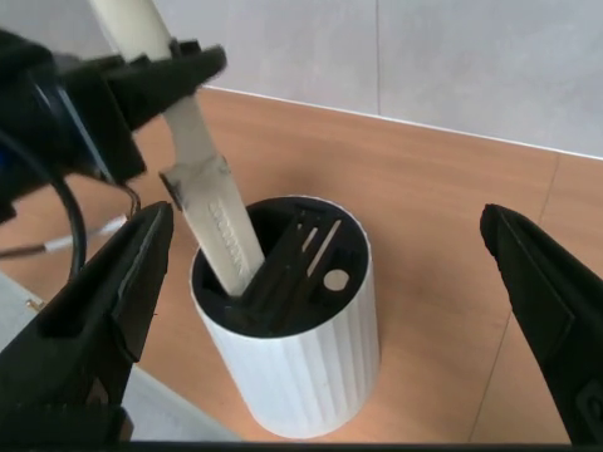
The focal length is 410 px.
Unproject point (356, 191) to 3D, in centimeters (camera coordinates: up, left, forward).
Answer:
(5.8, -9.1, 68.4)

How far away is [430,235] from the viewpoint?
59.1 centimetres

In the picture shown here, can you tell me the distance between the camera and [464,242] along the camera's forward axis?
1.875ft

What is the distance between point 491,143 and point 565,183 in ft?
0.43

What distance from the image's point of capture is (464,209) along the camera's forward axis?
2.029ft

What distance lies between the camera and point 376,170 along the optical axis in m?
0.71

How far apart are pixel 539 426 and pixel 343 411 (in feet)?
0.63

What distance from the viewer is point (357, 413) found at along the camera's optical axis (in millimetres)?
431

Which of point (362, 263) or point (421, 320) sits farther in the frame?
point (421, 320)

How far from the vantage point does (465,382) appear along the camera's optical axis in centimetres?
44.2

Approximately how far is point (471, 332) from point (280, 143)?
0.50 metres

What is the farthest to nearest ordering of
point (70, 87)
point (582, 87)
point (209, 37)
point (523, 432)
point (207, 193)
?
point (209, 37) > point (582, 87) > point (523, 432) > point (207, 193) > point (70, 87)

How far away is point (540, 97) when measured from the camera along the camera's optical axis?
0.60m

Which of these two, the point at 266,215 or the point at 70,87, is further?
the point at 266,215

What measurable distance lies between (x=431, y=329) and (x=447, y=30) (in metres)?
0.43

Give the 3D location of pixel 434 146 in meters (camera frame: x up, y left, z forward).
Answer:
(0.139, -0.231, 0.715)

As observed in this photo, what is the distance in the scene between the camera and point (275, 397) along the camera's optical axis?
13.98 inches

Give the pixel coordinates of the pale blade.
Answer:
(215, 212)
